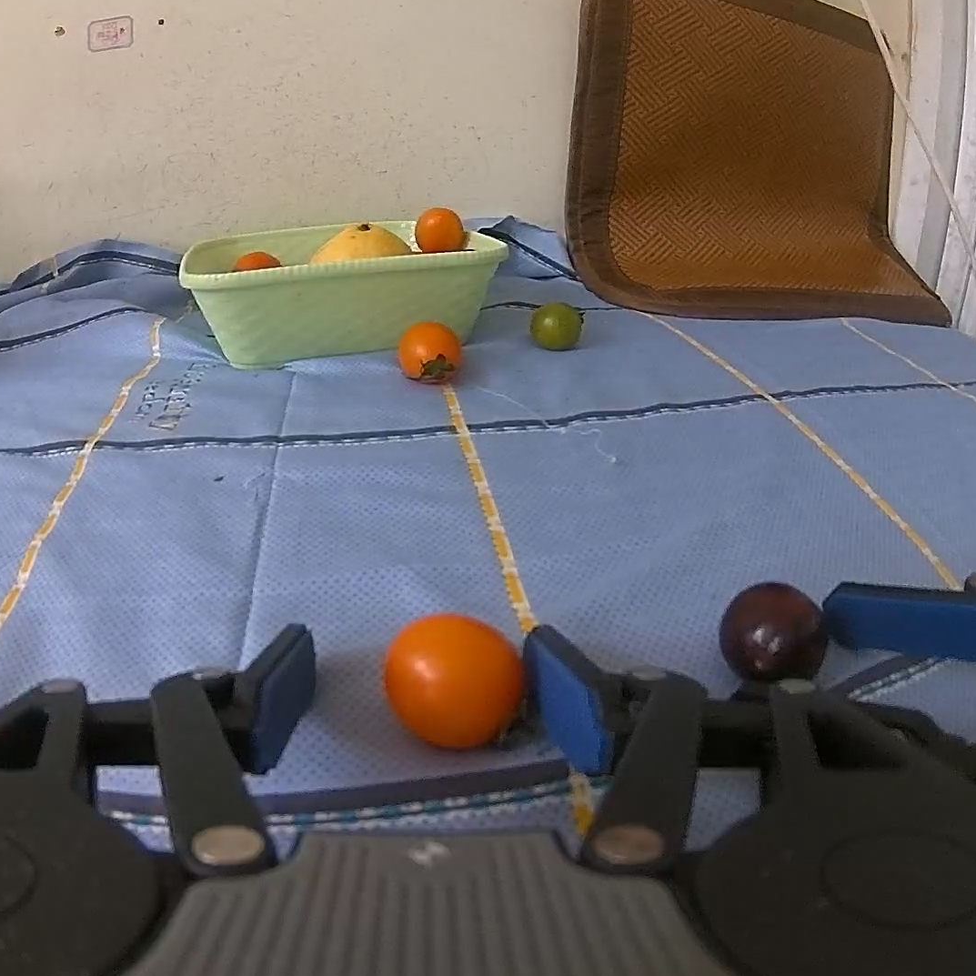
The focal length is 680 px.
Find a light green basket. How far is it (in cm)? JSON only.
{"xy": [352, 301], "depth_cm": 31.6}
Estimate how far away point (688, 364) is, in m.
0.34
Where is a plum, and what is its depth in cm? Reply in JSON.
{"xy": [772, 632], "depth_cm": 14.6}
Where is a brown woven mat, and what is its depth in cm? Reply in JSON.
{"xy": [739, 151], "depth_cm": 47.5}
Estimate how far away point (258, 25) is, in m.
0.38
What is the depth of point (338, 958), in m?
0.04
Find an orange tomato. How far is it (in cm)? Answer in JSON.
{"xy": [429, 351], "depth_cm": 29.8}
